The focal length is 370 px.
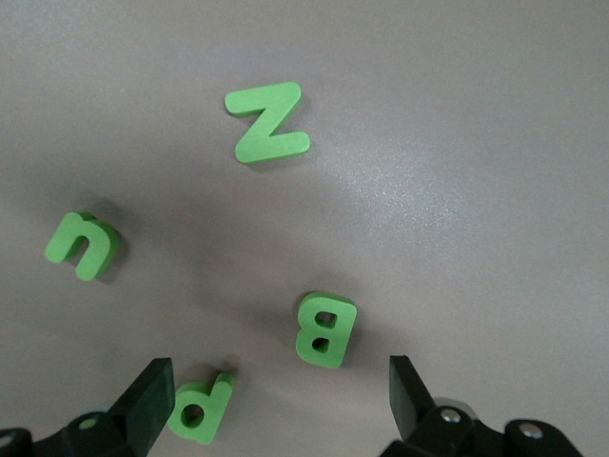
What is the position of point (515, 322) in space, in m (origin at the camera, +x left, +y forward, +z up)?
(-0.097, 0.170, -0.043)

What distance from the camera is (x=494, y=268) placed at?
167 mm

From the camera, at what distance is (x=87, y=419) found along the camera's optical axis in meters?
0.103

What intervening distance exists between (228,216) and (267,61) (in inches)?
2.67

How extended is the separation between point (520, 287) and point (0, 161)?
23.6 cm

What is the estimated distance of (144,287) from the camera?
163 millimetres

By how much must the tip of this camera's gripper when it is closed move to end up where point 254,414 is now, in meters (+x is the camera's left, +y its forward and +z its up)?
(0.013, 0.007, -0.027)

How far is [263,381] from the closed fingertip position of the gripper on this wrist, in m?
0.015

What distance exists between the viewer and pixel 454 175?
162 mm

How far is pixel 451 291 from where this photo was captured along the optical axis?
0.549ft

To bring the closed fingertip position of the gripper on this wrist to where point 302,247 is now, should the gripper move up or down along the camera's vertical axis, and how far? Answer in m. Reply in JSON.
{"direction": "up", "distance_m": 0.052}

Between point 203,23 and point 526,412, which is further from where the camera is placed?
point 526,412

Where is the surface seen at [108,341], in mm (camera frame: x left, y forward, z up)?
(90, 165, -50)

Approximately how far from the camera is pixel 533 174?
163 mm

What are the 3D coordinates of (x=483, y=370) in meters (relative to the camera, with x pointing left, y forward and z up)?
(-0.083, 0.172, -0.066)

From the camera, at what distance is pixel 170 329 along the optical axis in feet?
0.543

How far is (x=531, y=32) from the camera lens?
0.513 ft

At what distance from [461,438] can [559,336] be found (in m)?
0.109

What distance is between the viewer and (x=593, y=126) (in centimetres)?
16.1

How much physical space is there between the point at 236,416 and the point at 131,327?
0.209ft

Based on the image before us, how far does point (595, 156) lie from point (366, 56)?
0.111 metres

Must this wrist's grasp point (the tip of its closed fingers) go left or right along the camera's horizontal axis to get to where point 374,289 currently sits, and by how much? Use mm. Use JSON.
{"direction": "right", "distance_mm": 41}

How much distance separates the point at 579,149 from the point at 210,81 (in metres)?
0.164
